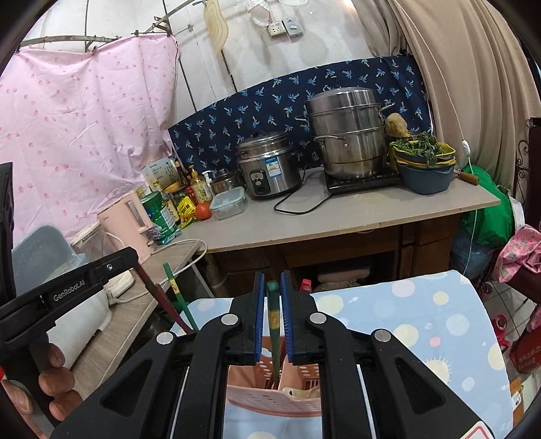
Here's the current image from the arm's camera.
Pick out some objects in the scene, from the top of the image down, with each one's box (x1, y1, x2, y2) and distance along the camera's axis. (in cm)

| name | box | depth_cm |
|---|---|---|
| silver steamer pot | [306, 87, 389, 180] | 59.2 |
| silver rice cooker | [237, 132, 301, 199] | 80.2 |
| silver steamer pot | [210, 169, 244, 195] | 102.6 |
| yellow sauce bottle | [150, 179, 182, 225] | 87.2 |
| clear plastic container | [210, 187, 245, 220] | 80.8 |
| green can | [141, 191, 180, 245] | 79.0 |
| red tomato | [195, 203, 212, 220] | 89.7 |
| pink plastic basket | [226, 337, 321, 417] | 15.3 |

